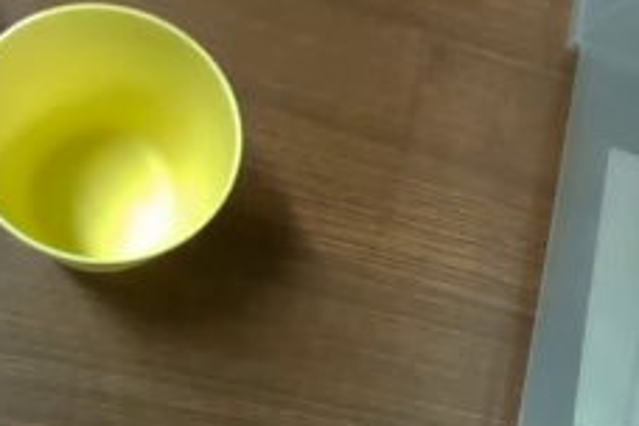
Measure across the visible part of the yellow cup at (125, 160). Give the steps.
True size ≈ 9.2 cm
Opposite edges: (0, 35), (198, 233)
Apparent size = √((198 - 0)² + (233 - 35)²) = 280 px
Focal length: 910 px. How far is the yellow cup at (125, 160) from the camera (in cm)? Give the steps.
Distance from the camera = focal length · true size / apparent size = 910 · 9.2 / 280 = 29.9 cm
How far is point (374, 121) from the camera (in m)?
0.368
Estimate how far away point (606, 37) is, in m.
0.351
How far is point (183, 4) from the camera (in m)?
0.354
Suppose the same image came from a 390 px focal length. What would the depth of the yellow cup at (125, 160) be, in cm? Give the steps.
Distance from the camera = focal length · true size / apparent size = 390 · 9.2 / 280 = 12.8 cm
